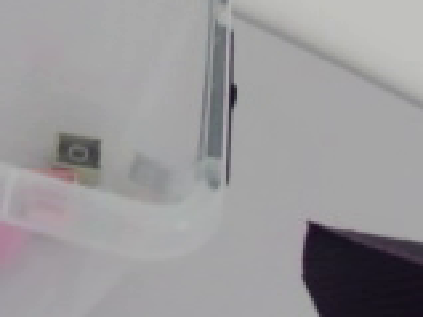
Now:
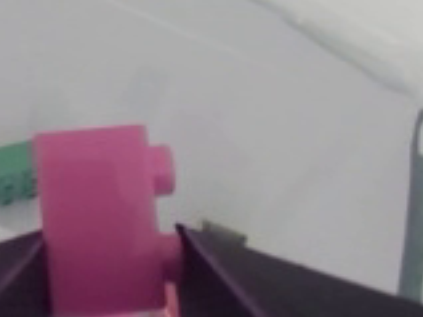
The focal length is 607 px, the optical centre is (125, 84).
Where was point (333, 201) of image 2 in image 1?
[162, 91]
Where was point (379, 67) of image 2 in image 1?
out of view
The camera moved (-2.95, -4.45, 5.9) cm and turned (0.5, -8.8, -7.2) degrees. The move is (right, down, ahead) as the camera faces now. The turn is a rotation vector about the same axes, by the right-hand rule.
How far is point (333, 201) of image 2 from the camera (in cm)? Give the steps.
In image 1: (162, 91)
Lens distortion: too large to triangulate
Estimated depth ≈ 28.3 cm
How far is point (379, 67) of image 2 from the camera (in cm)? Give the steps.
In image 1: out of view, so can't triangulate
Estimated depth ≈ 25.3 cm
